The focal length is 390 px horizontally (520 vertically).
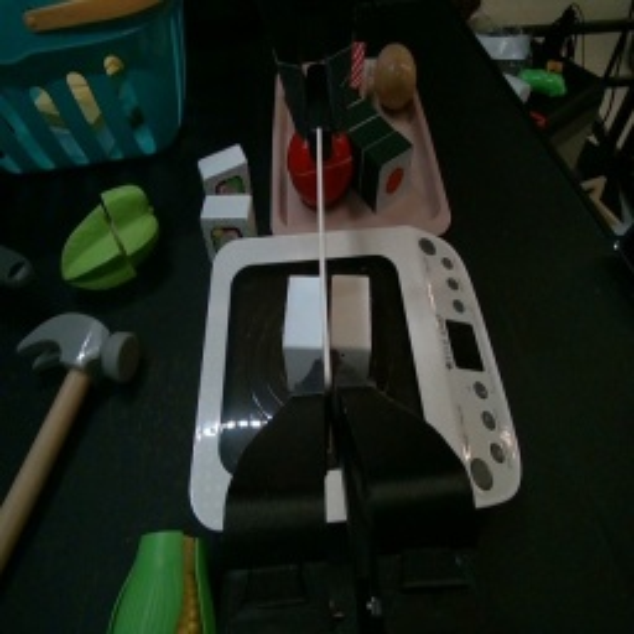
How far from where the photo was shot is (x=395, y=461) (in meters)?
0.08

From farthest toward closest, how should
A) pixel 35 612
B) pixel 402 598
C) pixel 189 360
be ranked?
pixel 189 360 > pixel 35 612 > pixel 402 598

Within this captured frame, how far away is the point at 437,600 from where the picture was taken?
0.07 m

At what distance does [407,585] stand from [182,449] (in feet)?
0.64

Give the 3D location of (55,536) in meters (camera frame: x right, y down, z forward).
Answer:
(-0.142, 0.090, 0.212)

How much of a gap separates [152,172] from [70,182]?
0.08 m

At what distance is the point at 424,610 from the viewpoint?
0.07 metres

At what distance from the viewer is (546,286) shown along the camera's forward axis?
0.29m

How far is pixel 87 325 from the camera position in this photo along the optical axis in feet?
0.82

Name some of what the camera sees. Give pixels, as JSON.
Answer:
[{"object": "white plastic scale-like board", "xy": [248, 372]}]

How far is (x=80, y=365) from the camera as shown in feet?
0.79

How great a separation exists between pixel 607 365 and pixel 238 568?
0.28 meters

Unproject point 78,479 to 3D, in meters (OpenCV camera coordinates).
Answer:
(-0.139, 0.071, 0.228)

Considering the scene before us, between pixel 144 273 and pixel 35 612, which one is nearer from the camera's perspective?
pixel 35 612

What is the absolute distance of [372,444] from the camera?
89mm

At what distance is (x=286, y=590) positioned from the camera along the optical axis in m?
0.07

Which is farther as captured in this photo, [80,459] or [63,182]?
[63,182]

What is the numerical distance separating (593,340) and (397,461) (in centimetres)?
25.4
